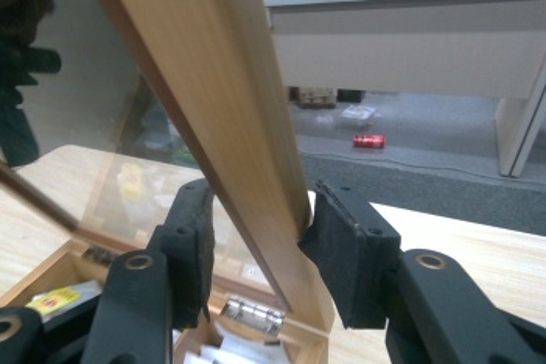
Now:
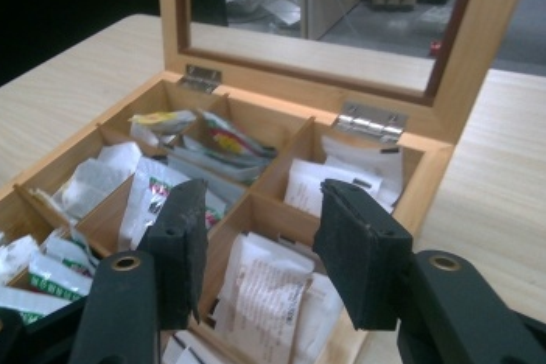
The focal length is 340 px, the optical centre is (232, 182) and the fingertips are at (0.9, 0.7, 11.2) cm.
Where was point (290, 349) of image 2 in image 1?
out of view
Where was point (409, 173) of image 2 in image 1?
[294, 360]
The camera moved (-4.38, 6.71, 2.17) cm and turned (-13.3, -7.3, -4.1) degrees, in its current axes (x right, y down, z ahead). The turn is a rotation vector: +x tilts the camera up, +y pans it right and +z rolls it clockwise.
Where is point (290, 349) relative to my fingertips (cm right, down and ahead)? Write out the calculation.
Same point in image 1: out of view, so can't triangulate
Depth: about 15.5 cm
Right of the camera = (x - centre x) * depth / focal length = (290 - 232) * 15.5 / 340 = 2.6 cm
Down from the camera = (y - centre y) * depth / focal length = (349 - 182) * 15.5 / 340 = 7.6 cm
From the fingertips = (right, down, depth) - fingertips = (2.6, 7.6, 15.5) - (0.9, 0.7, 11.2) = (1.7, 6.9, 4.3) cm
Between the fingers? no
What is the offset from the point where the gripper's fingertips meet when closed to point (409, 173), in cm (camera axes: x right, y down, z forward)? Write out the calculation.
Same point in image 1: (294, 360)
Lens distortion: small
With the camera's turn undone = (294, 360) rotated by (13.3, 7.3, 4.1) degrees = (323, 277)
Disparity in y = 277 - 173 = 104 px
Pixels from centre = 277 - 182 = 95 px
Depth = (focal length * move down - pixels from centre * move ahead) / disparity = (340 * 6.71 - 95 * 2.17) / 104 = (2281.4 - 206.15) / 104 = 2075.25 / 104 = 20.0 cm
Right of the camera = (x - centre x) * depth / focal length = (409 - 232) * 20.0 / 340 = 10.4 cm
Down from the camera = (y - centre y) * depth / focal length = (173 - 182) * 20.0 / 340 = -0.5 cm
From the fingertips = (right, down, depth) - fingertips = (10.4, -0.5, 20.0) - (0.9, 0.7, 11.2) = (9.5, -1.2, 8.8) cm
Between the fingers? no
